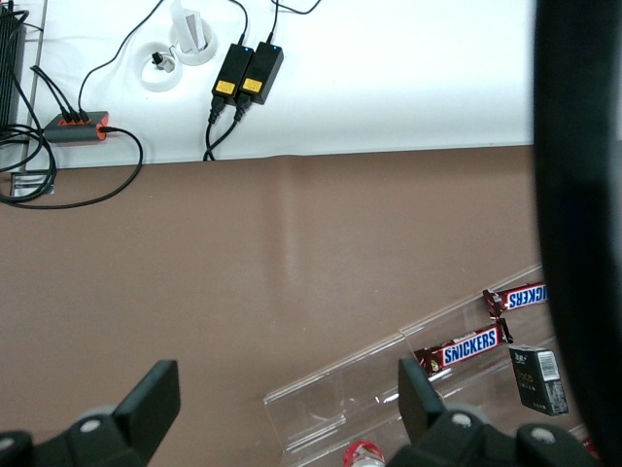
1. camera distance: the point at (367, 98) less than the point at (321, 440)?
Nope
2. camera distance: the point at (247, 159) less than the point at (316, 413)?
Nope
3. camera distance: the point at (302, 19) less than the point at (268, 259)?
Nope
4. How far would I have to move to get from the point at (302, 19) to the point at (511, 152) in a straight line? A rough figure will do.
44 cm
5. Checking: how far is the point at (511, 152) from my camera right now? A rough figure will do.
67 cm
